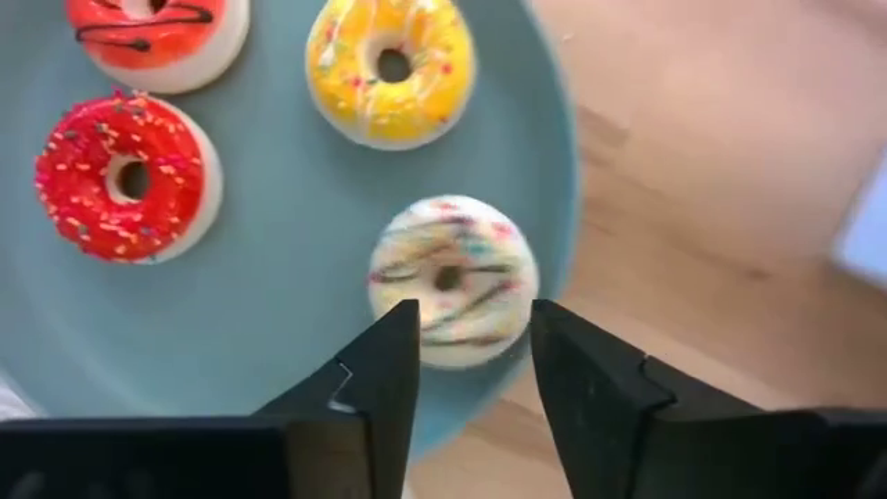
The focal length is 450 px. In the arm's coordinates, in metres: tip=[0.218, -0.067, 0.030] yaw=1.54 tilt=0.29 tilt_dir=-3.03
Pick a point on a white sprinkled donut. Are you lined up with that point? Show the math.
White sprinkled donut: at (451, 275)
Spot straight below the gripper: (481, 307)
Error right in the picture: about -0.009 m
Error up in the picture: about 0.009 m
Picture right, in the arm's axes = (cos(yaw), sin(yaw)) = (cos(1.54), sin(1.54)) = (0.031, 1.000)
Picture up, in the arm's axes = (-sin(yaw), cos(yaw)) = (-1.000, 0.031)
Move = error right * picture right + error up * picture up = -0.009 * (0.031, 1.000) + 0.009 * (-1.000, 0.031) = (-0.009, -0.009) m
New position = tip + move = (0.218, -0.067) + (-0.009, -0.009) = (0.209, -0.076) m
Length of the move = sqrt((-0.009)^2 + (-0.009)^2) = 0.013 m
Lined up (within 0.02 m)? 0.013 < 0.02, so yes
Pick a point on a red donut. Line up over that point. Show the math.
Red donut: at (128, 173)
Spot straight below the gripper: (481, 307)
Error right in the picture: about -0.106 m
Error up in the picture: about 0.039 m
Picture right, in the arm's axes = (cos(yaw), sin(yaw)) = (cos(1.54), sin(1.54)) = (0.031, 1.000)
Picture up, in the arm's axes = (-sin(yaw), cos(yaw)) = (-1.000, 0.031)
Move = error right * picture right + error up * picture up = -0.106 * (0.031, 1.000) + 0.039 * (-1.000, 0.031) = (-0.042, -0.105) m
New position = tip + move = (0.218, -0.067) + (-0.042, -0.105) = (0.176, -0.172) m
Length of the move = sqrt((-0.042)^2 + (-0.105)^2) = 0.113 m
Lined up before moving (within 0.02 m)? 0.113 >= 0.02, so no
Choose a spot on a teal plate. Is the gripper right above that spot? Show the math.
Teal plate: at (277, 236)
Spot straight below the gripper: (481, 307)
Error right in the picture: about -0.067 m
Error up in the picture: about 0.019 m
Picture right, in the arm's axes = (cos(yaw), sin(yaw)) = (cos(1.54), sin(1.54)) = (0.031, 1.000)
Picture up, in the arm's axes = (-sin(yaw), cos(yaw)) = (-1.000, 0.031)
Move = error right * picture right + error up * picture up = -0.067 * (0.031, 1.000) + 0.019 * (-1.000, 0.031) = (-0.021, -0.066) m
New position = tip + move = (0.218, -0.067) + (-0.021, -0.066) = (0.197, -0.133) m
Length of the move = sqrt((-0.021)^2 + (-0.066)^2) = 0.069 m
Lined up (within 0.02 m)? 0.069 >= 0.02, so no
